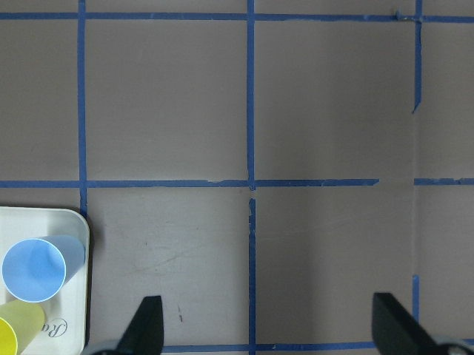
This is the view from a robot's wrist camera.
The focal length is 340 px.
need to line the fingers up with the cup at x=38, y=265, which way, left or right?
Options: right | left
left
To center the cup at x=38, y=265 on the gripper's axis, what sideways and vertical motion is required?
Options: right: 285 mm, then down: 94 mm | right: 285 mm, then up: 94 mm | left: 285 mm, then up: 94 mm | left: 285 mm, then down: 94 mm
left: 285 mm, then down: 94 mm
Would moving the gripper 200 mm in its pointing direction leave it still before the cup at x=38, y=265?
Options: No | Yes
Yes
